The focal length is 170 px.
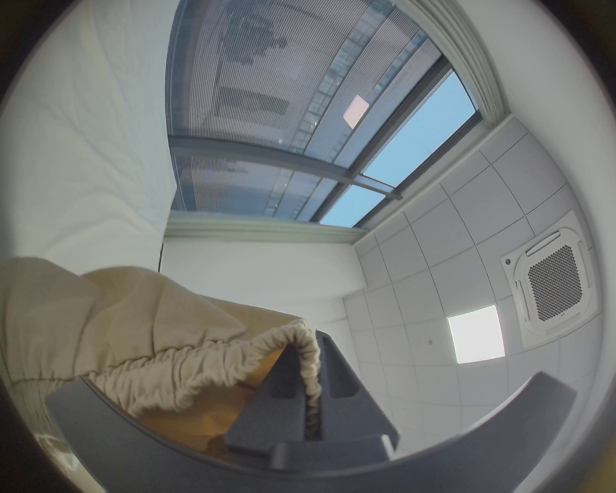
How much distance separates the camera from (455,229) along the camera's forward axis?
1.485 m

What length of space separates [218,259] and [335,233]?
158.9 cm

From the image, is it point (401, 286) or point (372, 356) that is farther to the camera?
point (372, 356)

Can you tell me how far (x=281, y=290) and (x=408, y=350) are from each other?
79.79 inches

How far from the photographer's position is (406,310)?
2.032m

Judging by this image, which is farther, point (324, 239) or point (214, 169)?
point (324, 239)

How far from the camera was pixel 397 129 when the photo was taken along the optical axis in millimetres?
1214

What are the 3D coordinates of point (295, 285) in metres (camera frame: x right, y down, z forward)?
(-0.161, 0.508, 2.203)

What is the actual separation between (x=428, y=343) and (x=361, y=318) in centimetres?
122.3

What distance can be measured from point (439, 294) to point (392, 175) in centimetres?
156.3

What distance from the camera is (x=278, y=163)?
4.086ft

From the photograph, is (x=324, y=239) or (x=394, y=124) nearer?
(x=394, y=124)

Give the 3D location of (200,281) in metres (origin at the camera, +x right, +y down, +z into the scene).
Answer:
(-1.228, 0.384, 1.676)

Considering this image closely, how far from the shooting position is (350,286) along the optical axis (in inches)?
101.41

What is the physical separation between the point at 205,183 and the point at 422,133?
214.6cm

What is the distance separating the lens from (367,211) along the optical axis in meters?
2.350

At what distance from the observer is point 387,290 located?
91.45 inches

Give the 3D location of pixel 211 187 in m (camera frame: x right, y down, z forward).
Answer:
(-0.872, -0.540, 1.333)

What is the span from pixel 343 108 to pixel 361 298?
268.5cm

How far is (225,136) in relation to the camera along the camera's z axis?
103.9cm

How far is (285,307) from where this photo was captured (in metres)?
2.424

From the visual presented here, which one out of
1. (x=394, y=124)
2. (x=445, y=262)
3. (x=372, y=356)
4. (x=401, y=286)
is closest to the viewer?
(x=394, y=124)

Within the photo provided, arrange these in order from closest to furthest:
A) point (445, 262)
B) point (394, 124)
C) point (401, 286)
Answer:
point (394, 124) → point (445, 262) → point (401, 286)
